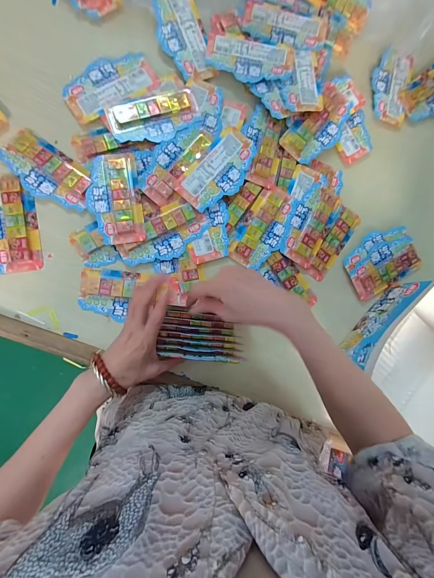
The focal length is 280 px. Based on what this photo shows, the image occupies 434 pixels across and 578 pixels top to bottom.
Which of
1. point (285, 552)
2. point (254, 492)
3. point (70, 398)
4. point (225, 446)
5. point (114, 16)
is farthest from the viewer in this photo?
point (114, 16)

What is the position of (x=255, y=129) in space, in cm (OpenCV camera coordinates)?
(6.5, -27.4, 47.4)

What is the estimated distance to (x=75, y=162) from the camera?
0.426 m

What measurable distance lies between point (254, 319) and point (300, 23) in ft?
1.763

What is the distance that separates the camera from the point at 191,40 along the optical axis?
454mm

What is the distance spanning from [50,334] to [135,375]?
15.6cm

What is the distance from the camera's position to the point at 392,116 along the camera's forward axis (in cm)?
51.6

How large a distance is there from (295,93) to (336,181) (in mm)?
163

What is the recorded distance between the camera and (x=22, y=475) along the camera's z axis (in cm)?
30.1

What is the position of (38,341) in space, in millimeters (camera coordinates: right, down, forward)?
(-258, 76, 396)

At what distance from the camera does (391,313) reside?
0.436m

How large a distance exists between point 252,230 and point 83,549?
411mm

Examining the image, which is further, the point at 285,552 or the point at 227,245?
the point at 227,245

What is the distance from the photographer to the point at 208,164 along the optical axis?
1.449ft

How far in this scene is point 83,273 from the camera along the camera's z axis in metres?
0.417

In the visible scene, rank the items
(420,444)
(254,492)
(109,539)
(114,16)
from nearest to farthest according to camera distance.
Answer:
(109,539) → (254,492) → (420,444) → (114,16)

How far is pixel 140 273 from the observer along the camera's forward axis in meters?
0.435

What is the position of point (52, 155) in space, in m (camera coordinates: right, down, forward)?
(-0.247, -0.201, 0.415)

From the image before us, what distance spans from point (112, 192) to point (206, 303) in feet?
0.737

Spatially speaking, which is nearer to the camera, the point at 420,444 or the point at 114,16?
the point at 420,444

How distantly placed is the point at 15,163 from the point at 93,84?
0.560 feet

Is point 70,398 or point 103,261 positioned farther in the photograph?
point 103,261

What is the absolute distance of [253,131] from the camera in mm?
472
